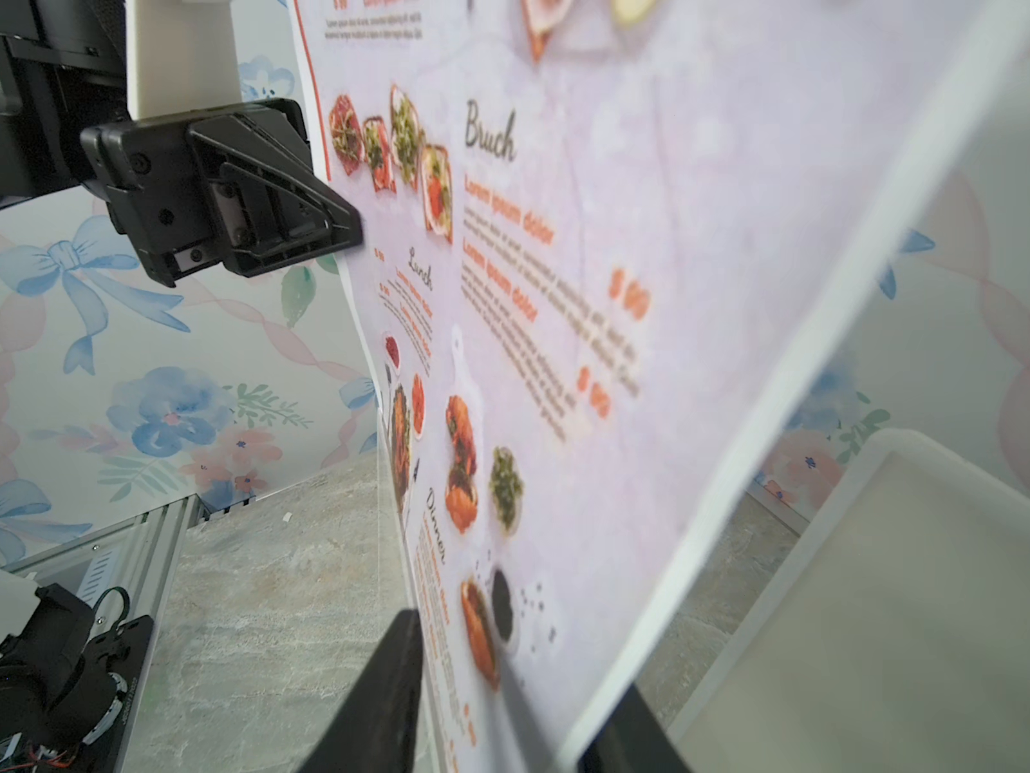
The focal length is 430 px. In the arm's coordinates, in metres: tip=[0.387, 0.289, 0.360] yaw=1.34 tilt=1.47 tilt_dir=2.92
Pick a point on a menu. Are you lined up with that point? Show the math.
Menu: at (611, 172)
Spot straight below the gripper: (508, 633)
Gap right in the picture ≈ 0.025 m
Gap up in the picture ≈ 0.007 m
Picture right, in the arm's axes = (cos(yaw), sin(yaw)) = (cos(1.34), sin(1.34)) = (0.229, 0.973)
Picture up, in the arm's axes = (-sin(yaw), cos(yaw)) = (-0.973, 0.229)
Move = gap right × picture right + gap up × picture up = 0.025 × (0.229, 0.973) + 0.007 × (-0.973, 0.229) = (-0.001, 0.026) m
New position = tip + move = (0.387, 0.289) + (-0.001, 0.026) = (0.386, 0.315) m
Distance to move = √((-0.001)² + 0.026²) = 0.026 m
Lined up (within 0.02 m)? 0.026 ≥ 0.02, so no
